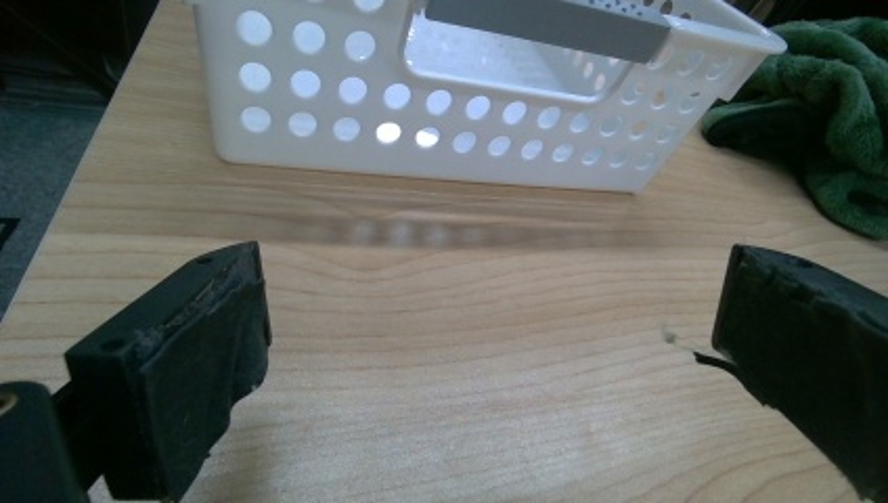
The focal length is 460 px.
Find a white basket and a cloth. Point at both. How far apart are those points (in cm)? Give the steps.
White basket: pixel (472, 126), depth ≈ 17.1 cm
Cloth: pixel (828, 116), depth ≈ 27.8 cm
Offset across the image ≈ 22.9 cm
Depth offset = 27.8 − 17.1 = 10.7 cm
Distance = √(offset across the image² + depth offset²) = √(22.9² + 10.7²) = 25.3 cm
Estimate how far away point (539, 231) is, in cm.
18.7
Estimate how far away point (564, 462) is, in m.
0.123
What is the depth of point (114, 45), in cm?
110.6
